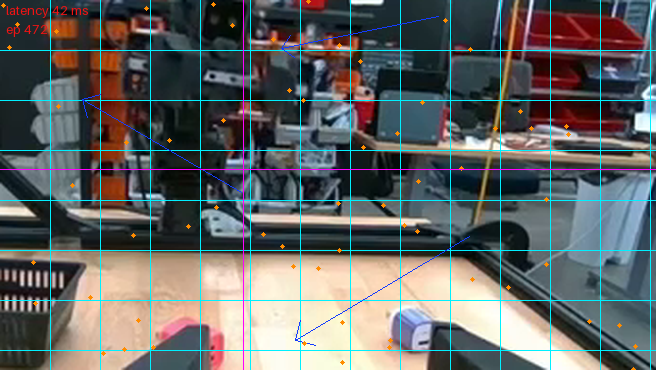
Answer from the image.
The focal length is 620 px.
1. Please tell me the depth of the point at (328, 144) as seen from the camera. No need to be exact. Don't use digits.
two hundred thirty-eight centimetres
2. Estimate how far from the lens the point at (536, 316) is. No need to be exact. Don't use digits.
sixty-five centimetres
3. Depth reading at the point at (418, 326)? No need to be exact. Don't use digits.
fifty-four centimetres
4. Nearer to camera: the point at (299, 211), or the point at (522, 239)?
the point at (522, 239)
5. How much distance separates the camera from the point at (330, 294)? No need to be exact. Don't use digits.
sixty-five centimetres
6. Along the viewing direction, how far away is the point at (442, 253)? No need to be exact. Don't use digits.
eighty-two centimetres
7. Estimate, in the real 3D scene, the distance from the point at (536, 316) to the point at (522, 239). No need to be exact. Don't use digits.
twenty centimetres
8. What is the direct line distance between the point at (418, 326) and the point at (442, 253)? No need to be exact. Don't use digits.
twenty-nine centimetres
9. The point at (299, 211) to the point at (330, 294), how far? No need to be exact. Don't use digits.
one hundred seventy-three centimetres
